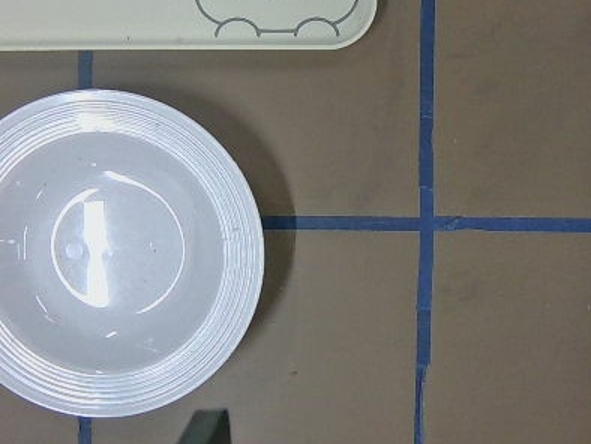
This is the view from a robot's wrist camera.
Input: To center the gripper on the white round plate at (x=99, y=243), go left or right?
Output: left
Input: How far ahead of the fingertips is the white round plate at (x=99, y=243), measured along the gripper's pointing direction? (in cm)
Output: 33.7 cm
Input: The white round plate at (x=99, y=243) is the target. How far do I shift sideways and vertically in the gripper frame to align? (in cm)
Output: left 21.9 cm and down 3.3 cm
